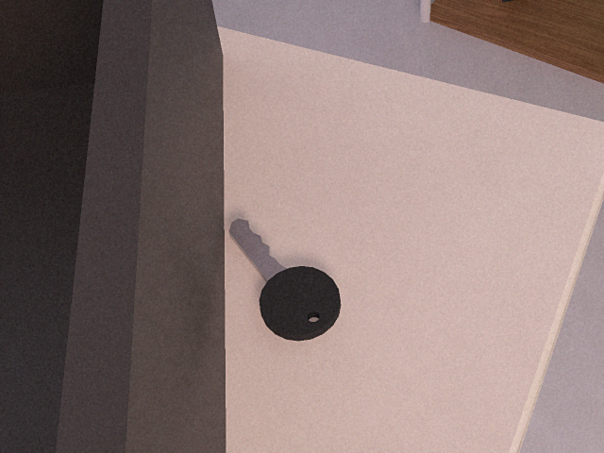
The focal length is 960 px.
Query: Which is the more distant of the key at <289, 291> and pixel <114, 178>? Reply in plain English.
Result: The key at <289, 291> is further away.
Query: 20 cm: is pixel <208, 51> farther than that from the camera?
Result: yep
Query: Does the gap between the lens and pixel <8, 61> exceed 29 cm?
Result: yep
